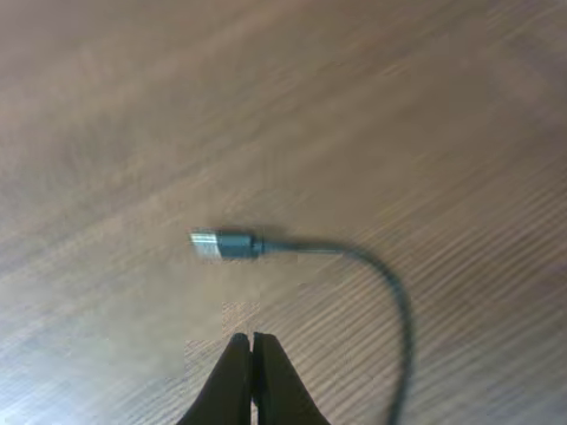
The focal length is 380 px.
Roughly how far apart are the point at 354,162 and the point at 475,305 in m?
0.08

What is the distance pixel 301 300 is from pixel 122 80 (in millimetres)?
154

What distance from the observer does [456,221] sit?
0.576ft

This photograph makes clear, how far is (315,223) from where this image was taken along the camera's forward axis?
0.18 meters

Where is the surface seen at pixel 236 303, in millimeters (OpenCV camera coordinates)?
(-21, 40, 167)

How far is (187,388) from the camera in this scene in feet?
0.51

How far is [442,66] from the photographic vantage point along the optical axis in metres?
0.20

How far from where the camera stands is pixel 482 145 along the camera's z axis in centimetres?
18.7

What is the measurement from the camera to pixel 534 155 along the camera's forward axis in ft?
0.60

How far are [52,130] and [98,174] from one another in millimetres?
41

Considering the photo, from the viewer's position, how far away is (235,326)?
0.16m

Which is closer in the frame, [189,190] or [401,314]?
[401,314]

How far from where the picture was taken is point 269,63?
20.7 centimetres

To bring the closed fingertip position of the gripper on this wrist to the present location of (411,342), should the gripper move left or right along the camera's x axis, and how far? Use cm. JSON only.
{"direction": "right", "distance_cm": 5.9}

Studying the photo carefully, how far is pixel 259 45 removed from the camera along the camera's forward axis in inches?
8.32

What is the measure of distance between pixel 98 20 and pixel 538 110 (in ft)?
0.81

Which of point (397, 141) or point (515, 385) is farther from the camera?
point (397, 141)

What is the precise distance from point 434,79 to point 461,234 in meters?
0.08

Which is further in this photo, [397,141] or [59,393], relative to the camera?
[397,141]

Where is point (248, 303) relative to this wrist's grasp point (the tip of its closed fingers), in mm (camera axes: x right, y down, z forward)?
(-8, 5, 72)

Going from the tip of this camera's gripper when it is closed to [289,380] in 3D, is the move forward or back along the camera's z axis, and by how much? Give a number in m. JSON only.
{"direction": "back", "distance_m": 0.026}

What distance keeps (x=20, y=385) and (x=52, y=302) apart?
3.6cm

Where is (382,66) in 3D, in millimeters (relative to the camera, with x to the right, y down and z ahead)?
(51, -76, 204)

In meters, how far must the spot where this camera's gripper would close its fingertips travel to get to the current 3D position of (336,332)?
0.07

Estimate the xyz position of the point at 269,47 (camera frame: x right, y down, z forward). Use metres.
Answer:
(-0.008, -0.091, 0.210)
